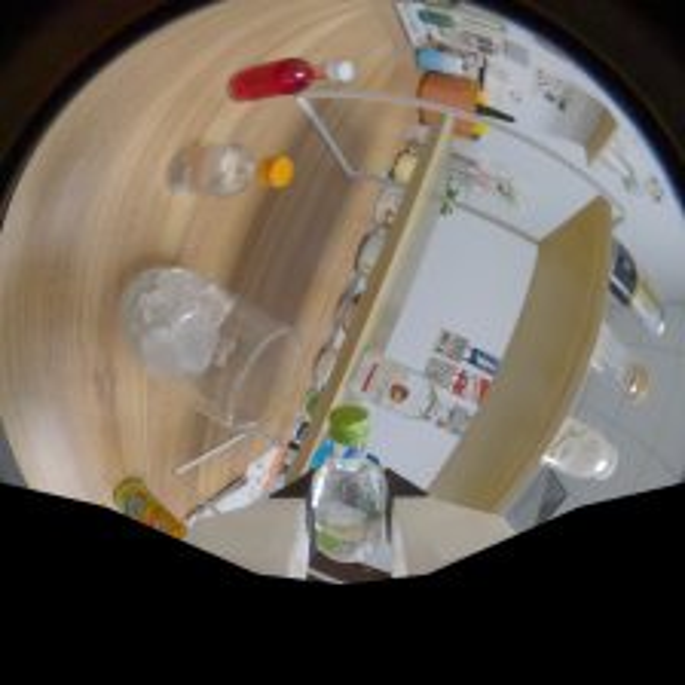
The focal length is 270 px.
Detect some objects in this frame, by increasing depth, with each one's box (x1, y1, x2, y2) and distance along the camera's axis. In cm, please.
clear plastic cup: [119, 269, 303, 431]; 11.4 cm
clear bottle with orange cap: [168, 144, 294, 196]; 11.5 cm
white bottle: [349, 352, 471, 437]; 19.6 cm
wooden shelf: [287, 113, 453, 483]; 19.8 cm
glass jar: [376, 187, 404, 229]; 54.2 cm
glass jar: [312, 349, 339, 388]; 64.3 cm

